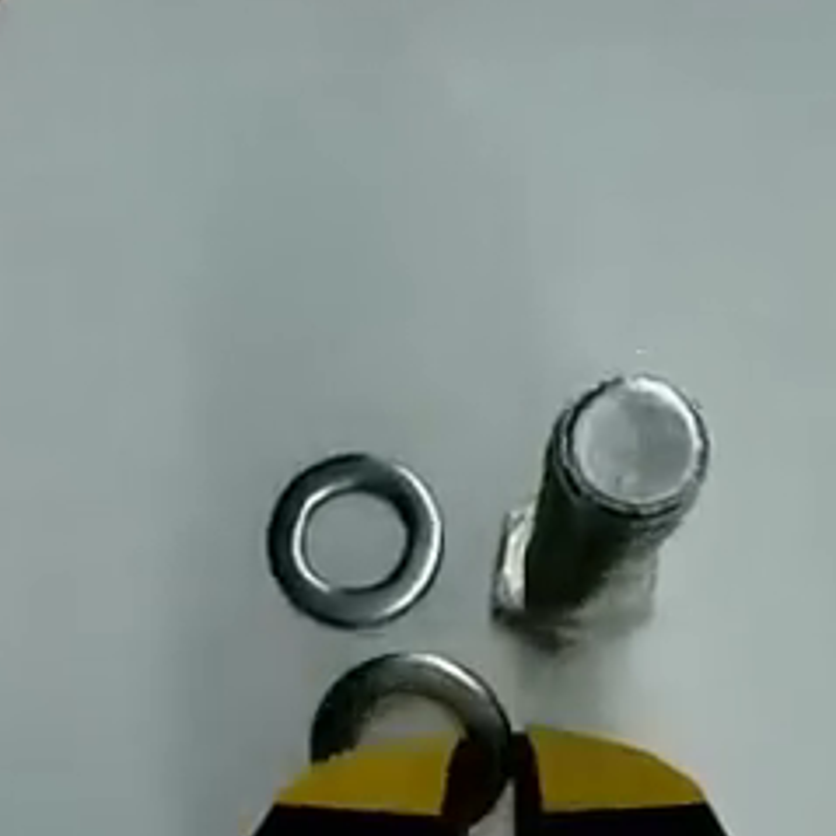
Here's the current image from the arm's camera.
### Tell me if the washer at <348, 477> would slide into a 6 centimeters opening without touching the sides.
yes

